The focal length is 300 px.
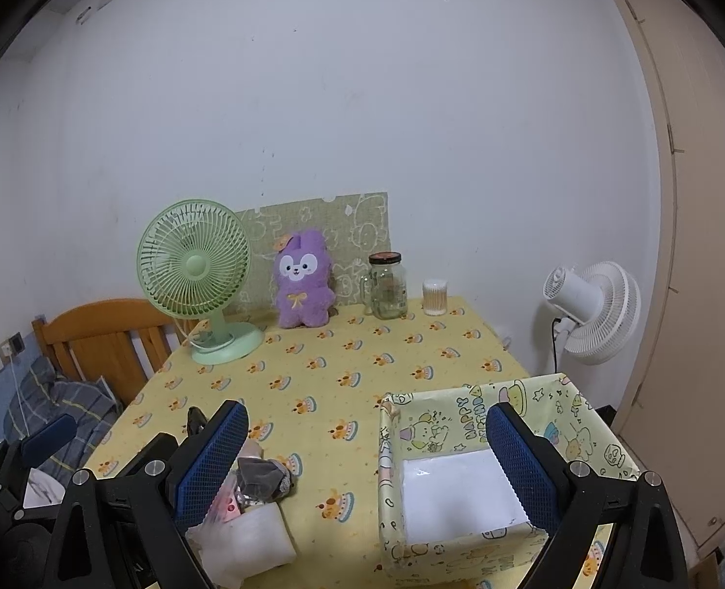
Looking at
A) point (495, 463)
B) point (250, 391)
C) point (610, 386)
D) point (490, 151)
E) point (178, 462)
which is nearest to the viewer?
point (178, 462)

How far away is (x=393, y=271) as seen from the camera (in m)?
0.647

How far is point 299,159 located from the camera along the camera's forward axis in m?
0.666

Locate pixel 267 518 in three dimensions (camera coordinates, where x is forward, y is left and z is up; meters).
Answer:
(0.213, 0.091, -0.206)

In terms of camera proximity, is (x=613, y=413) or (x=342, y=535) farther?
(x=613, y=413)

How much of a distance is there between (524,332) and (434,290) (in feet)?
1.342

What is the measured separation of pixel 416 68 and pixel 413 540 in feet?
2.920

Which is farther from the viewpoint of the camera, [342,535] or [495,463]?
[495,463]

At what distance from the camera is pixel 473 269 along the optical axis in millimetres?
768

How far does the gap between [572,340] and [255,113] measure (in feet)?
3.291

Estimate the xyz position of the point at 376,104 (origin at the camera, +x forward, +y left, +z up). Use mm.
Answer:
(629, -33, 465)

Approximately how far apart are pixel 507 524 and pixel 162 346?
948 millimetres

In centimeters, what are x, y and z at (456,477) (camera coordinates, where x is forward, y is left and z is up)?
(25.0, -9.5, -18.1)

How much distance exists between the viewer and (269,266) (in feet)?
2.444

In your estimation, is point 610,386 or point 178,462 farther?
point 610,386

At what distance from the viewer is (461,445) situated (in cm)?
27.0

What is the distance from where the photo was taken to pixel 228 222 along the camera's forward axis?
0.483 meters

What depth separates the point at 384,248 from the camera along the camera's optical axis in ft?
2.442

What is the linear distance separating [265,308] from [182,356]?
263 millimetres

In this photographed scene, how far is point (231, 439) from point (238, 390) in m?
0.417

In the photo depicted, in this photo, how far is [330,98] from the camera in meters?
0.618

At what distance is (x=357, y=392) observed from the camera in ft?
1.415

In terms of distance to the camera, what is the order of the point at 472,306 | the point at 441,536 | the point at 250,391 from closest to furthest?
the point at 441,536 → the point at 250,391 → the point at 472,306
